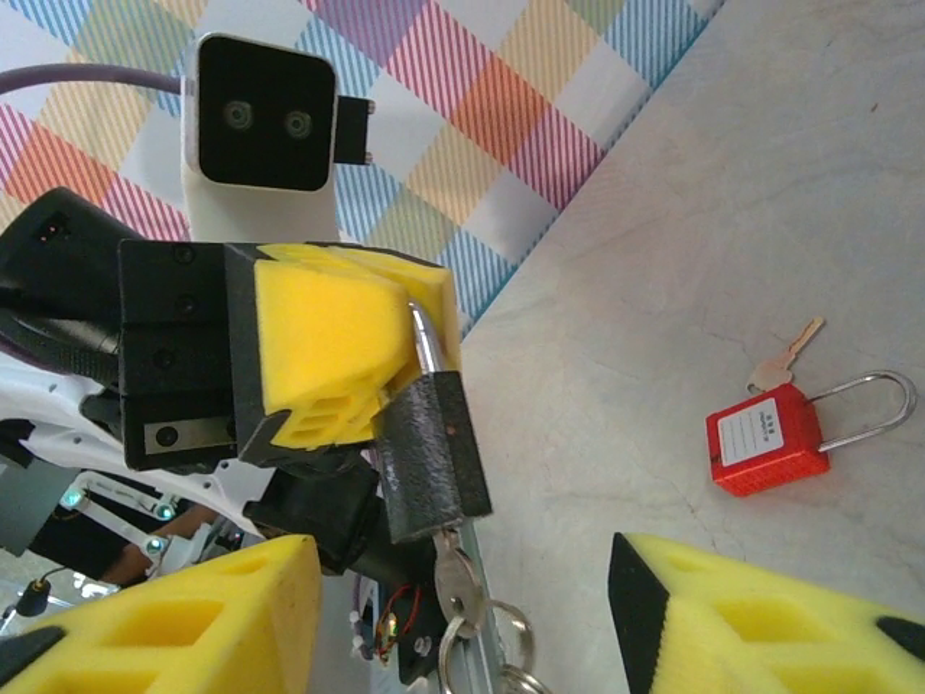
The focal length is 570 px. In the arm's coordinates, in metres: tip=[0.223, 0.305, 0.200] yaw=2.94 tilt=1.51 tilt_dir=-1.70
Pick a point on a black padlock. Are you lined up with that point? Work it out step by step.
Black padlock: at (429, 456)
Going straight down, the gripper lands: below the picture
Gap right in the picture ≈ 0.000 m
Gap up in the picture ≈ 0.018 m
Picture right, in the arm's axes = (cos(yaw), sin(yaw)) = (cos(2.94), sin(2.94)) = (-0.980, 0.200)
Picture up, in the arm's axes = (-sin(yaw), cos(yaw)) = (-0.200, -0.980)
Move = gap right · picture right + gap up · picture up = 0.000 · (-0.980, 0.200) + 0.018 · (-0.200, -0.980) = (-0.004, -0.018) m
New position = tip + move = (0.223, 0.305) + (-0.004, -0.018) = (0.219, 0.287) m
Distance to move = √((-0.004)² + (-0.018)²) = 0.018 m
Lined up (within 0.02 m)? 0.018 < 0.02, so yes
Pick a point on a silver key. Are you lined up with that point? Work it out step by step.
Silver key: at (457, 586)
Going straight down, the gripper lands: below the picture
Gap right in the picture ≈ -0.016 m
Gap up in the picture ≈ 0.009 m
Picture right, in the arm's axes = (cos(yaw), sin(yaw)) = (cos(2.94), sin(2.94)) = (-0.980, 0.200)
Picture up, in the arm's axes = (-sin(yaw), cos(yaw)) = (-0.200, -0.980)
Move = gap right · picture right + gap up · picture up = -0.016 · (-0.980, 0.200) + 0.009 · (-0.200, -0.980) = (0.014, -0.012) m
New position = tip + move = (0.223, 0.305) + (0.014, -0.012) = (0.237, 0.293) m
Distance to move = √(0.014² + (-0.012)²) = 0.018 m
Lined up (within 0.02 m)? 0.018 < 0.02, so yes
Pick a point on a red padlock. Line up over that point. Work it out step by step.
Red padlock: at (766, 441)
Going straight down, the gripper lands: below the picture
Gap right in the picture ≈ 0.016 m
Gap up in the picture ≈ 0.134 m
Picture right, in the arm's axes = (cos(yaw), sin(yaw)) = (cos(2.94), sin(2.94)) = (-0.980, 0.200)
Picture up, in the arm's axes = (-sin(yaw), cos(yaw)) = (-0.200, -0.980)
Move = gap right · picture right + gap up · picture up = 0.016 · (-0.980, 0.200) + 0.134 · (-0.200, -0.980) = (-0.042, -0.128) m
New position = tip + move = (0.223, 0.305) + (-0.042, -0.128) = (0.181, 0.177) m
Distance to move = √((-0.042)² + (-0.128)²) = 0.135 m
Already lined up (within 0.02 m)? 0.135 ≥ 0.02, so no
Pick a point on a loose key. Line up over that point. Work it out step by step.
Loose key: at (788, 354)
Going straight down, the gripper lands: below the picture
Gap right in the picture ≈ 0.046 m
Gap up in the picture ≈ 0.187 m
Picture right, in the arm's axes = (cos(yaw), sin(yaw)) = (cos(2.94), sin(2.94)) = (-0.980, 0.200)
Picture up, in the arm's axes = (-sin(yaw), cos(yaw)) = (-0.200, -0.980)
Move = gap right · picture right + gap up · picture up = 0.046 · (-0.980, 0.200) + 0.187 · (-0.200, -0.980) = (-0.082, -0.174) m
New position = tip + move = (0.223, 0.305) + (-0.082, -0.174) = (0.141, 0.131) m
Distance to move = √((-0.082)² + (-0.174)²) = 0.192 m
Already lined up (within 0.02 m)? 0.192 ≥ 0.02, so no
